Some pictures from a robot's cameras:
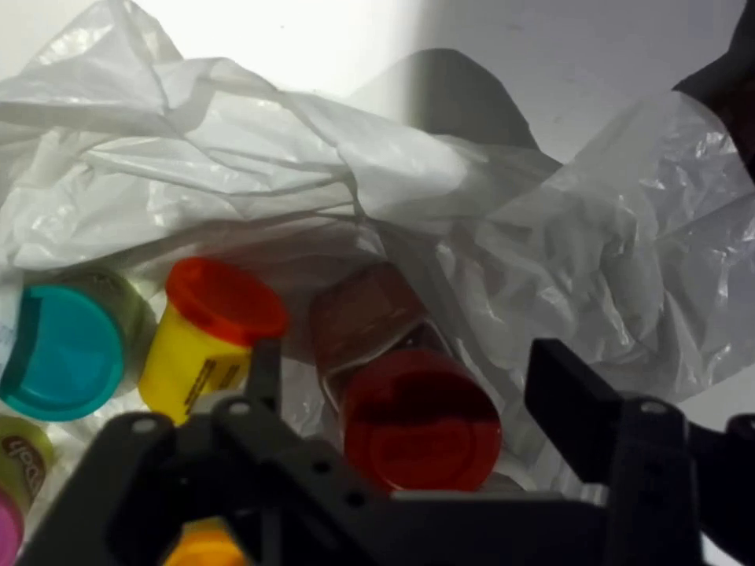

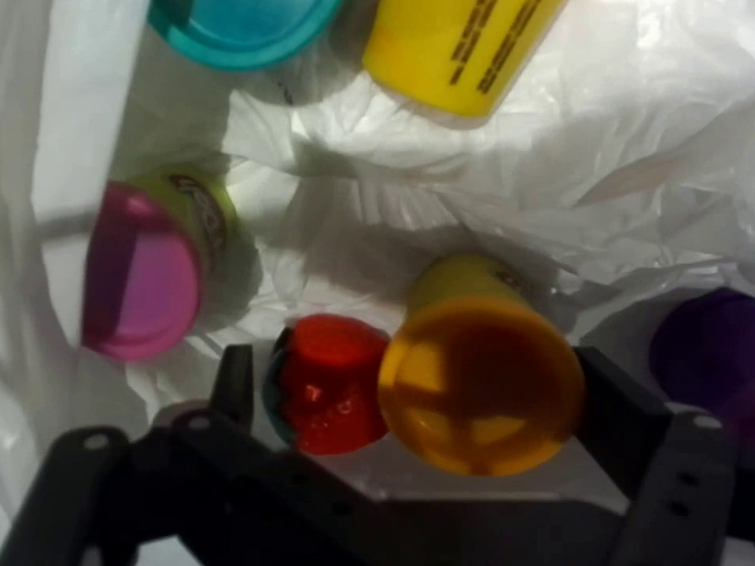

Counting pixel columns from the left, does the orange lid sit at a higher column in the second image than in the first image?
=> Yes
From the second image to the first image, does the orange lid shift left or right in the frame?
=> Left
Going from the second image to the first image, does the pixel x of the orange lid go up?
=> No
